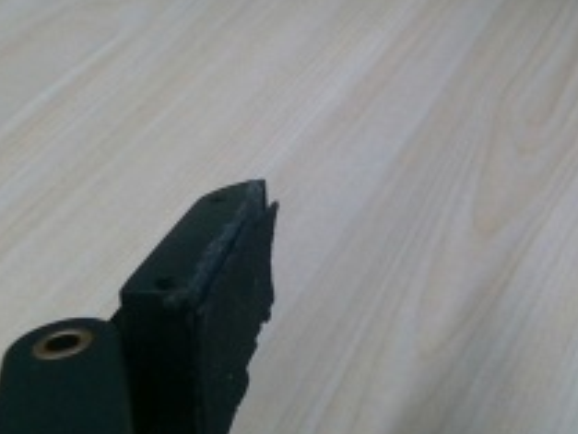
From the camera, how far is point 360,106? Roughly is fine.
Point 360,106 sits about 21 centimetres away.
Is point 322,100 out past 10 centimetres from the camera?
Yes.
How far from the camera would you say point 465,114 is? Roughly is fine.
It's 21 centimetres away.
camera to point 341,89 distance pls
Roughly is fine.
It's roughly 22 centimetres from the lens.
